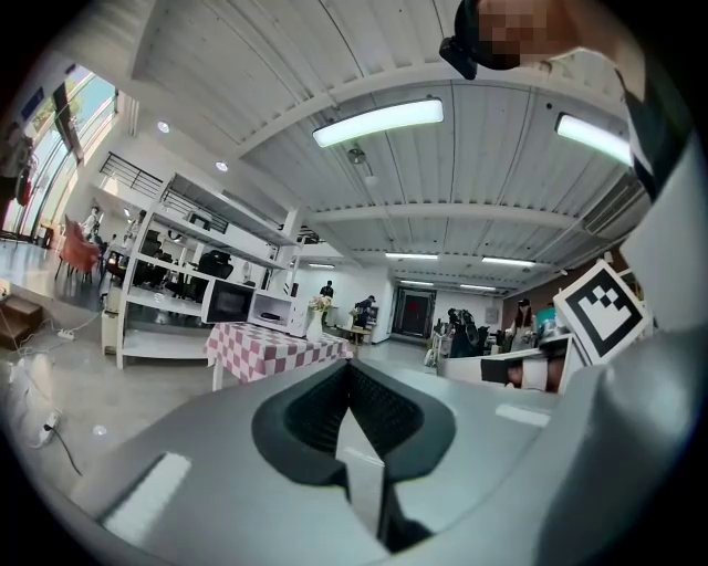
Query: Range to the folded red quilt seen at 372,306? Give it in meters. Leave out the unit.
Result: not visible
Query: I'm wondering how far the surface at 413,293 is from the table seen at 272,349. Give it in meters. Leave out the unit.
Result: 5.67
